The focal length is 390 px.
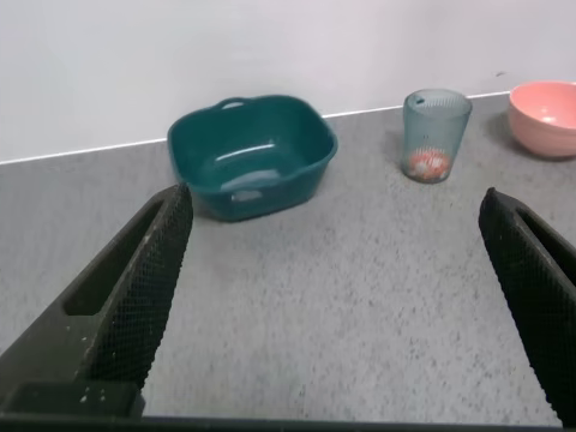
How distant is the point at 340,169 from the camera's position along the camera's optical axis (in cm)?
58.2

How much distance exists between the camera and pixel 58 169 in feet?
2.084

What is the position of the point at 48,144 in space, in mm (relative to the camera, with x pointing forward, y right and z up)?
(656, -398, 119)

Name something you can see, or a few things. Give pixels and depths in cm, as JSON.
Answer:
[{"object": "tub", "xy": [251, 155], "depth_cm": 61.6}, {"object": "cup", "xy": [436, 118], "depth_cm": 47.0}]

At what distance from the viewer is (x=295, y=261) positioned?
0.460 m

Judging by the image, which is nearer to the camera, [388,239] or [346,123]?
[388,239]

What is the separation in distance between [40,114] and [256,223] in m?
0.407

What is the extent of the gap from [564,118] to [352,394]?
0.553 metres

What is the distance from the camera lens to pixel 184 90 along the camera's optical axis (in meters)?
0.632

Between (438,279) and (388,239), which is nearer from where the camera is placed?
(438,279)

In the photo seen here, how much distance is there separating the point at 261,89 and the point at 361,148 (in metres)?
0.196

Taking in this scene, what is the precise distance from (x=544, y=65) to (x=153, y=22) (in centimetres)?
68.7

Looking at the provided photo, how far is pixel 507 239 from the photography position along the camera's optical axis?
0.103m

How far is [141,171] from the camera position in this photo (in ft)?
2.024

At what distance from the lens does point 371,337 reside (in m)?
0.381

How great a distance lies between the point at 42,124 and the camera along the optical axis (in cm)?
63.3

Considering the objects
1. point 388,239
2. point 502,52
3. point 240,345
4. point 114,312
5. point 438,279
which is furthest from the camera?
point 502,52

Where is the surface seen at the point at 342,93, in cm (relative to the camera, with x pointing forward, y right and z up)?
(67.6, 9.7, 21.6)
